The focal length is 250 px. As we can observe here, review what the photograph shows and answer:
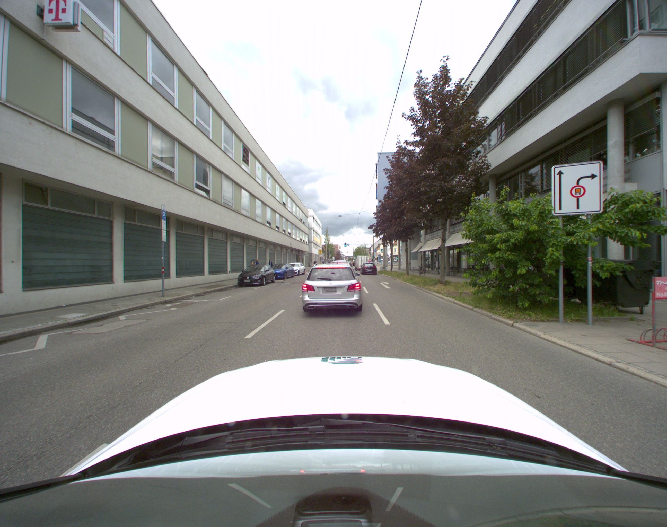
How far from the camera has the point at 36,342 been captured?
528cm

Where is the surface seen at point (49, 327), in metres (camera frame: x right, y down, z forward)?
(-7.13, 1.59, 6.16)

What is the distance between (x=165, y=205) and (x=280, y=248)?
82.8ft

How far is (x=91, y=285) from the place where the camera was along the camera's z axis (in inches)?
381

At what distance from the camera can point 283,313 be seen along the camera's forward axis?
7.69 meters

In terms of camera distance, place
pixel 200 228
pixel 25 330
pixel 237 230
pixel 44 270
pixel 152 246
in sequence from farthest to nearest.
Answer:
1. pixel 237 230
2. pixel 200 228
3. pixel 152 246
4. pixel 44 270
5. pixel 25 330

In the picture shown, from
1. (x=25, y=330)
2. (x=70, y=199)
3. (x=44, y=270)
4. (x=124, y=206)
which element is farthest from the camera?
(x=124, y=206)

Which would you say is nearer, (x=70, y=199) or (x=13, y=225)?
(x=13, y=225)

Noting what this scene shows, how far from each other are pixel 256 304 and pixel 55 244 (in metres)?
6.94

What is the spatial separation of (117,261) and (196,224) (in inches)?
246

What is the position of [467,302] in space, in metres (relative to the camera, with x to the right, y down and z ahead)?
(4.51, 1.40, 8.67)

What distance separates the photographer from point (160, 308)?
9.15 m

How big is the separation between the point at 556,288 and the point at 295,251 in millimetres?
43264

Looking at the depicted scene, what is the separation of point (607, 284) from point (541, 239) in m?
2.74

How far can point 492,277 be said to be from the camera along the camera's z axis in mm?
7437

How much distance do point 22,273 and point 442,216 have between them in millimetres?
18007

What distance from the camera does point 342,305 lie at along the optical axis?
6.79 metres

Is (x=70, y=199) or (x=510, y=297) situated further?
(x=70, y=199)

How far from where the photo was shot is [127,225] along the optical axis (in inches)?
444

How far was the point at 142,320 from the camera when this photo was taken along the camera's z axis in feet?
23.4

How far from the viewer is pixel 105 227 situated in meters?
10.4

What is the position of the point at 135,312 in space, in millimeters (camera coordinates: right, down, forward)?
(-6851, 1683, 8450)
